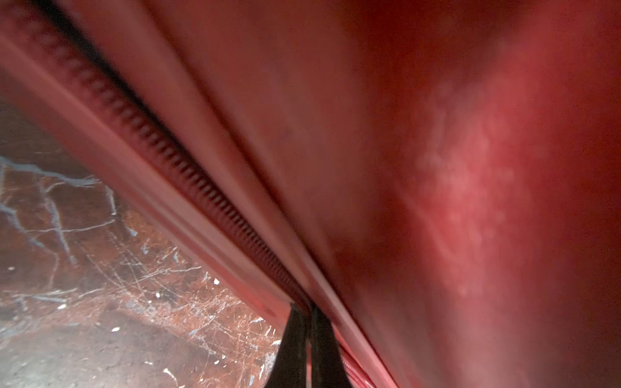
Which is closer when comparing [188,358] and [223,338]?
[188,358]

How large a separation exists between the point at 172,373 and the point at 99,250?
10.0 cm

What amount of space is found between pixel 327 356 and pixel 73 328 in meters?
0.149

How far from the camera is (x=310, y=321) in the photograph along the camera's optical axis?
0.085 m

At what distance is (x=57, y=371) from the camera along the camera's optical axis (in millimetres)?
117

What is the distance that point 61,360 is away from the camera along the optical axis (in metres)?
0.118

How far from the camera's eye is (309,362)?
0.258 feet

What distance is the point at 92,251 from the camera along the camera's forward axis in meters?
0.125

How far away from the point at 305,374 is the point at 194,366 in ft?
0.498

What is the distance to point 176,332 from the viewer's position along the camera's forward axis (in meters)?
0.159

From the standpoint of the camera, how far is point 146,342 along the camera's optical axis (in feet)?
0.479

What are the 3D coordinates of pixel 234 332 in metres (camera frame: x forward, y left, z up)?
(0.194, 0.067, -0.116)

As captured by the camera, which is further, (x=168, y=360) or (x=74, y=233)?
(x=168, y=360)

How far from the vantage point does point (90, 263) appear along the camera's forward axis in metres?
0.125

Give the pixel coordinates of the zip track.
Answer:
(188, 175)

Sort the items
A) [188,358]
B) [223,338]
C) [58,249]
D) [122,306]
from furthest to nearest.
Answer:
1. [223,338]
2. [188,358]
3. [122,306]
4. [58,249]

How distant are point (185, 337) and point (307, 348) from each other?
0.436 ft

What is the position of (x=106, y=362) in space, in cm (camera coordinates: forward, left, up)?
(13.2, 12.3, -9.6)
